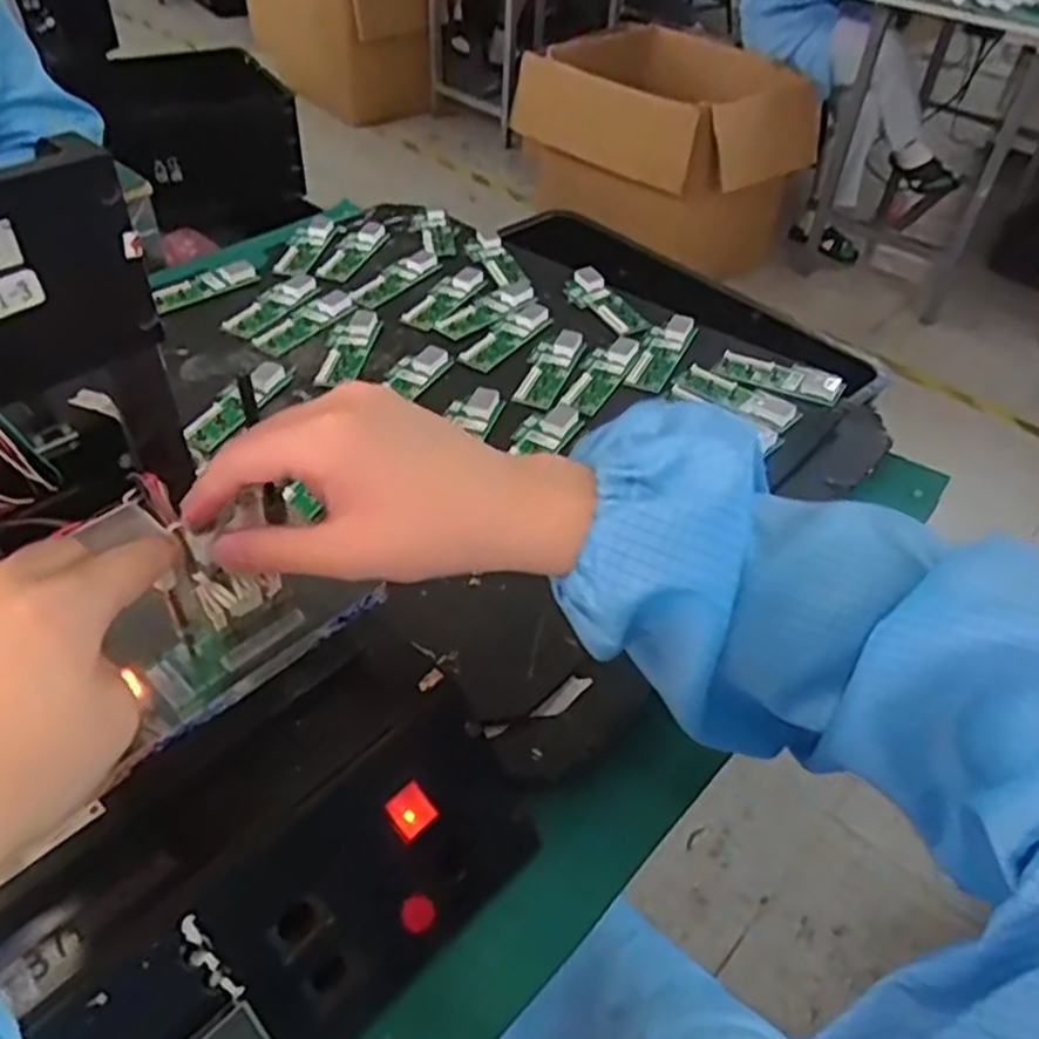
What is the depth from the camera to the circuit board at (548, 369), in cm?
67.4
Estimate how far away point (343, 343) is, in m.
0.69
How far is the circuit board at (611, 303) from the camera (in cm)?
74.4
